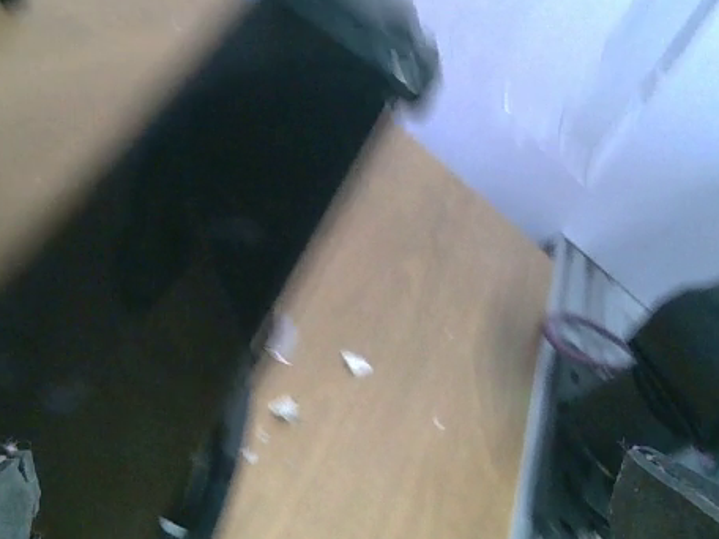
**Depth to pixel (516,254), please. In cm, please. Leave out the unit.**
59.1

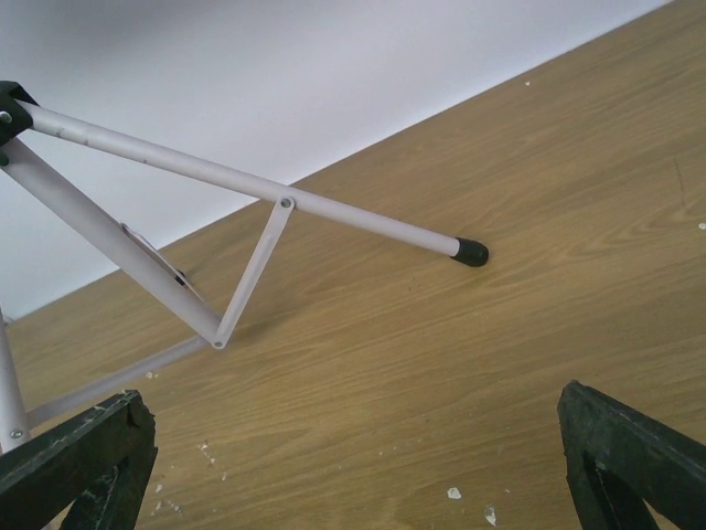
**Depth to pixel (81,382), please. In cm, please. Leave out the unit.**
49.9

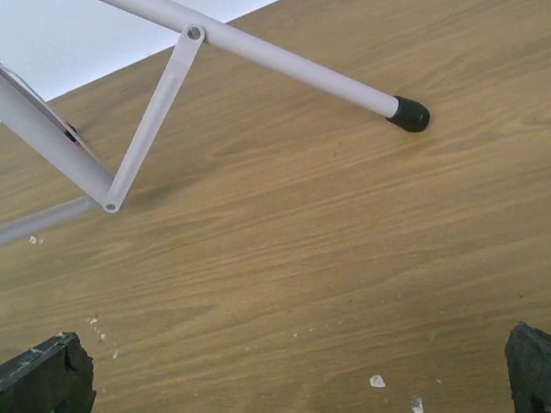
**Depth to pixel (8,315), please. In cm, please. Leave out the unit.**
35.9

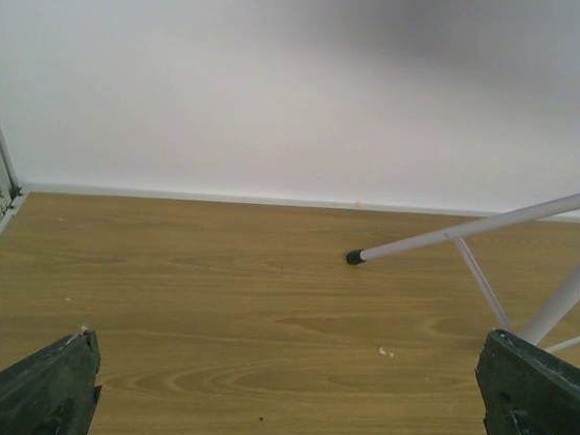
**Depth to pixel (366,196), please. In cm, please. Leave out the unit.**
68.8

